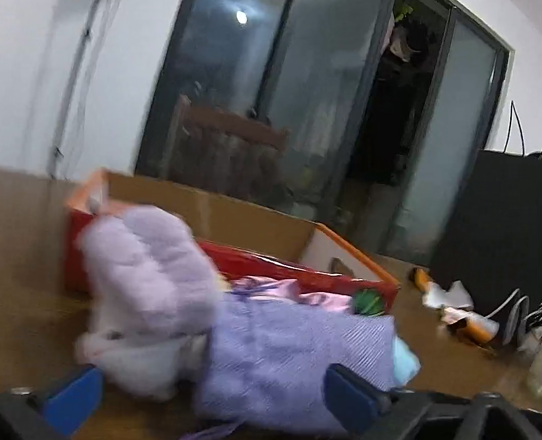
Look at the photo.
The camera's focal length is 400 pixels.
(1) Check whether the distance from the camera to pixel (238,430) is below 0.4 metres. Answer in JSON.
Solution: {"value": true}
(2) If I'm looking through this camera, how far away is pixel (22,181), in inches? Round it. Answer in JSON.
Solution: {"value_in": 22}
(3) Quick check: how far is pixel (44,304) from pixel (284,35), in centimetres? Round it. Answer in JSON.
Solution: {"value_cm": 211}
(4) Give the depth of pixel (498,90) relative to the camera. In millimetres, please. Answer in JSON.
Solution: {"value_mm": 2572}
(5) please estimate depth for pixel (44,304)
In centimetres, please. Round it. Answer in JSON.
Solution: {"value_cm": 27}
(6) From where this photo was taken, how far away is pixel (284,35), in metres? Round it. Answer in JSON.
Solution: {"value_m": 2.05}
